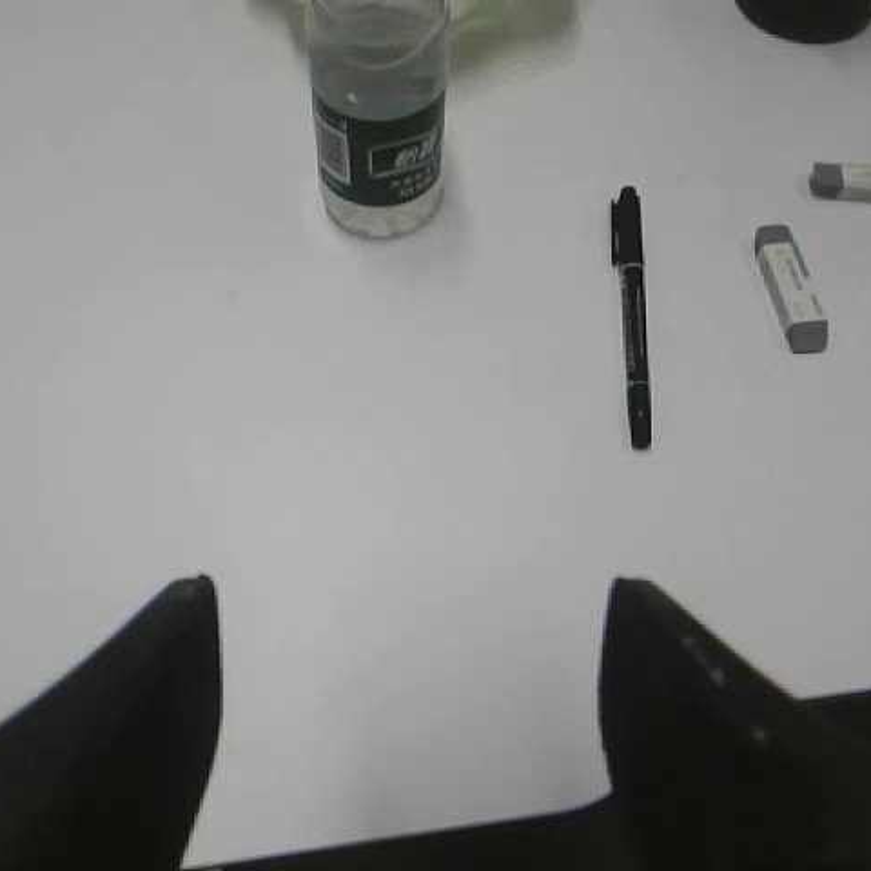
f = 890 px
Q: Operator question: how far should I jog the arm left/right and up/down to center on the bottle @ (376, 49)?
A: Move 9 millimeters to the left and 79 millimeters up to align with the bottle @ (376, 49).
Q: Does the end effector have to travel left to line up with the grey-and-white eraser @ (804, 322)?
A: No.
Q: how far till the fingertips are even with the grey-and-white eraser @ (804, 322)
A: I'd say 283 millimeters.
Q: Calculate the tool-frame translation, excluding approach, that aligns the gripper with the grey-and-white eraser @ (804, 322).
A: To line the gripper up with the grey-and-white eraser @ (804, 322) in its own frame, it should move 179 millimeters to the right and 33 millimeters down.
